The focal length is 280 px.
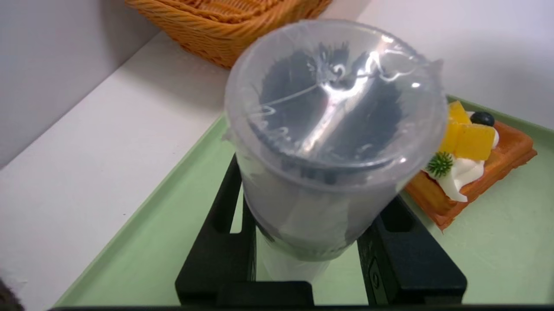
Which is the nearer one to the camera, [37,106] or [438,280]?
[438,280]

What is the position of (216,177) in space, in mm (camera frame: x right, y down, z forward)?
(-51, 17, 238)

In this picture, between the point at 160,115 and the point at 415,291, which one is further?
the point at 160,115

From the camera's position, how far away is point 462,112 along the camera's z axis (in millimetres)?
175

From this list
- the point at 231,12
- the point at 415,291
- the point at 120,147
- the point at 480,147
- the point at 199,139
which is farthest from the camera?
the point at 231,12

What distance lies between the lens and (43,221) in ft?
0.794

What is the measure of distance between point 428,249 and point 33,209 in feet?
1.029

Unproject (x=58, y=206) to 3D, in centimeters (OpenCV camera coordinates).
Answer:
(-19.6, 4.4, 24.8)

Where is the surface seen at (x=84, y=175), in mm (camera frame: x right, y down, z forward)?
(-182, 17, 261)

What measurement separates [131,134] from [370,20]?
0.932 feet

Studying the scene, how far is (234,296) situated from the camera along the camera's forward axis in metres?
0.070

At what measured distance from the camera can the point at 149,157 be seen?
0.261m

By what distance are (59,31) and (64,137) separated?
0.103 metres

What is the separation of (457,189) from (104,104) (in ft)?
1.099

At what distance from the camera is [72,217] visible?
240 mm

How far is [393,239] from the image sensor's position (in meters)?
0.086

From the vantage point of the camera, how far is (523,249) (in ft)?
0.590

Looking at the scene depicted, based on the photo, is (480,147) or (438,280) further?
(480,147)

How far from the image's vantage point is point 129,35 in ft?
1.033

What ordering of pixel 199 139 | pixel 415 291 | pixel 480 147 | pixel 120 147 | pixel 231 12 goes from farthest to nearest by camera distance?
pixel 231 12, pixel 120 147, pixel 199 139, pixel 480 147, pixel 415 291

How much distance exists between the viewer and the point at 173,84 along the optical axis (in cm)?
30.3

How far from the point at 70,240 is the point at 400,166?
26.6 cm

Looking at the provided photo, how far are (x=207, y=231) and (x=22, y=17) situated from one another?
27.7cm
